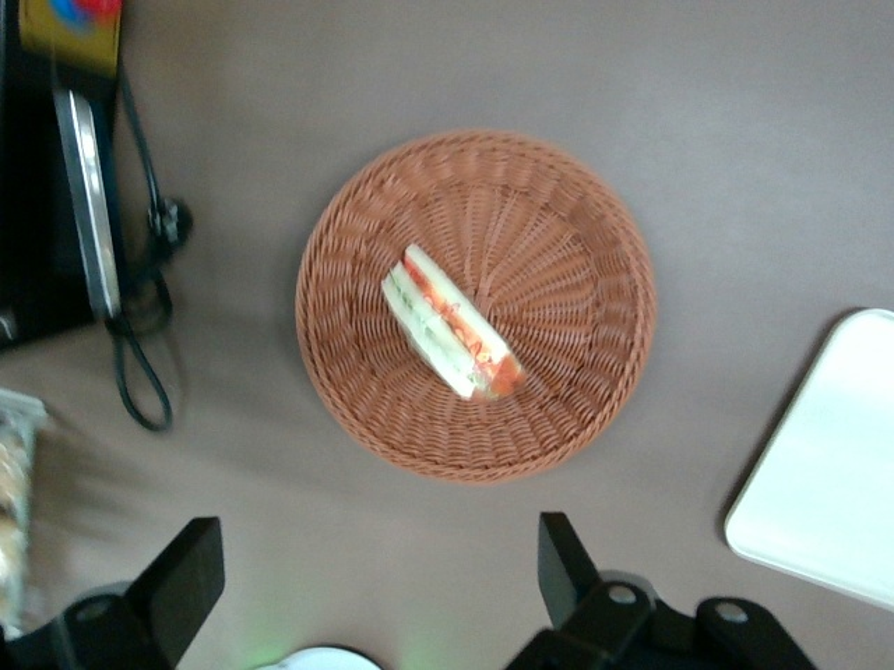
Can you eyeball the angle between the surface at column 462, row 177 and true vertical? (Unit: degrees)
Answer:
38 degrees.
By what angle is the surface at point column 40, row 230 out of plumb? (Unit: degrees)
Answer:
2 degrees.
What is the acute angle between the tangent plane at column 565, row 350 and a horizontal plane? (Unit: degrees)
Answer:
8 degrees.
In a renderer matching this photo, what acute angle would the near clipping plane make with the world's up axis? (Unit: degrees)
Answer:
75 degrees.
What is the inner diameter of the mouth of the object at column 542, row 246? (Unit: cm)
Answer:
27.6 cm.
